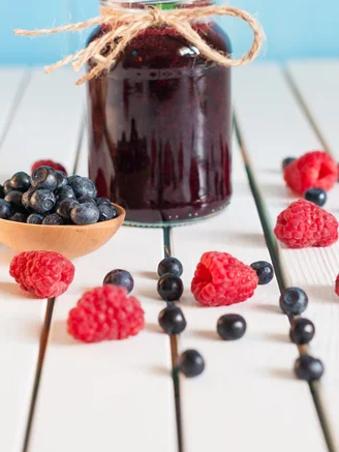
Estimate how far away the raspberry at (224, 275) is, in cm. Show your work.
Edges: (191, 279), (258, 279)
Actual span: about 2.8 cm
Span in pixels = 258 - 191 = 67 px
Focal length: about 1230 px
Depth = focal length * actual span / span in pixels = 1230 * 2.8 / 67 = 51.4 cm
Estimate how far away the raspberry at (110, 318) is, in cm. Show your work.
Edges: (68, 314), (144, 314)
Actual span: about 3.0 cm
Span in pixels = 144 - 68 = 76 px
Depth = focal length * actual span / span in pixels = 1230 * 3.0 / 76 = 48.6 cm
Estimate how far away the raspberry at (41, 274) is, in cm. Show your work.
Edges: (9, 272), (75, 272)
Actual span: about 2.8 cm
Span in pixels = 75 - 9 = 66 px
Depth = focal length * actual span / span in pixels = 1230 * 2.8 / 66 = 52.2 cm
